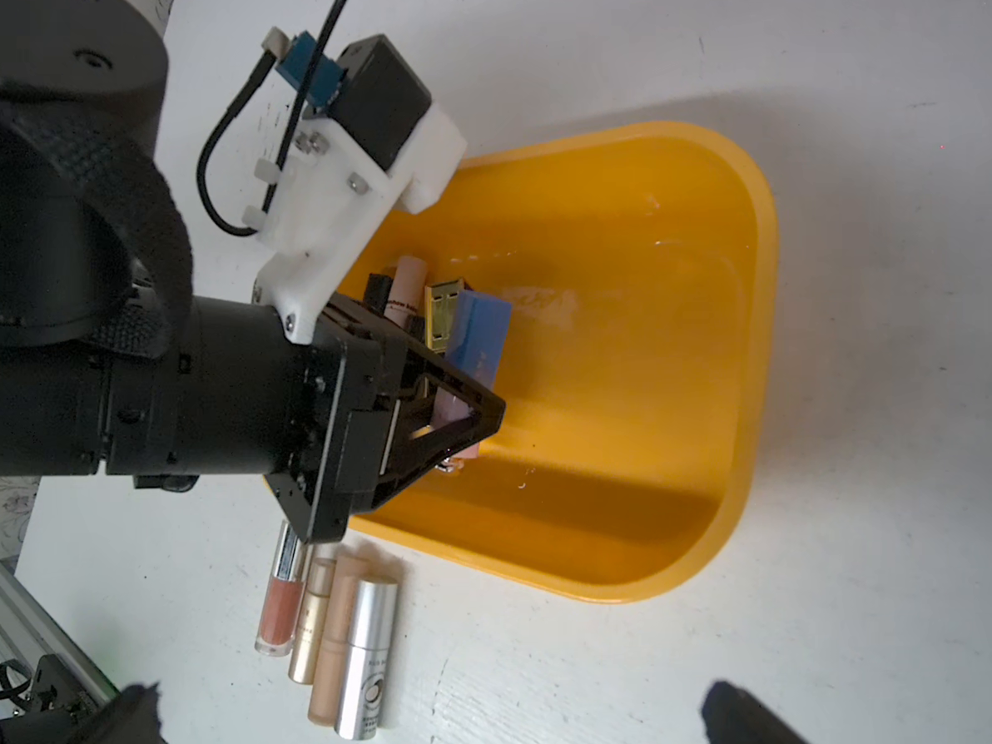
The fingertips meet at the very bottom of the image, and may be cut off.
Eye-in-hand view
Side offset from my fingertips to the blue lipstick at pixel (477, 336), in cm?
Right by 2.3 centimeters

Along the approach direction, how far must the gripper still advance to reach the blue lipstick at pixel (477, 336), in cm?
17.1 centimeters

